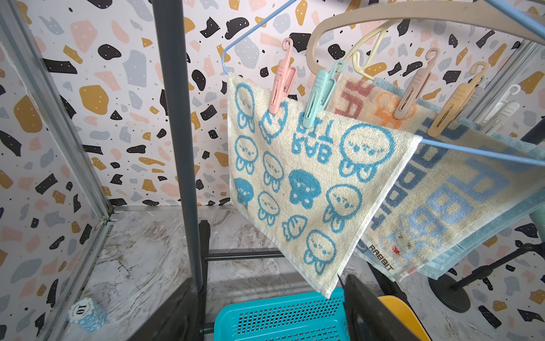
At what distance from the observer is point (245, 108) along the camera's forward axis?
0.287m

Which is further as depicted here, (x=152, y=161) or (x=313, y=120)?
(x=152, y=161)

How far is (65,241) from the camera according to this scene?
48.3 centimetres

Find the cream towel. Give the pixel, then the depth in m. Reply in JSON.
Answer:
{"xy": [294, 191], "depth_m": 0.289}

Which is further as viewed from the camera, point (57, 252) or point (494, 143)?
point (57, 252)

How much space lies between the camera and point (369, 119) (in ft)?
0.977

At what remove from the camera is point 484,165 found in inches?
8.32

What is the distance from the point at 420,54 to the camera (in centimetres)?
51.4

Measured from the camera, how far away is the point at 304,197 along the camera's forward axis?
280 millimetres

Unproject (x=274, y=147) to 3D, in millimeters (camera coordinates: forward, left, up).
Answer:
(286, -7, 42)

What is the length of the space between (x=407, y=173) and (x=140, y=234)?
683 millimetres

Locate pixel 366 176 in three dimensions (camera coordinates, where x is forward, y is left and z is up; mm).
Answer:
(205, -105, 1)

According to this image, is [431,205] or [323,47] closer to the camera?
[431,205]

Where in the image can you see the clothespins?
(282, 78)

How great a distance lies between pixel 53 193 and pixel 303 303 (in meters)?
0.623

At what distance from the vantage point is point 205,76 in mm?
444

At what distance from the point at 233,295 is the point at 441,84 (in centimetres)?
83.0

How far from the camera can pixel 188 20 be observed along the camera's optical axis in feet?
1.242

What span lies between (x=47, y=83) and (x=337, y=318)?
32.70 inches
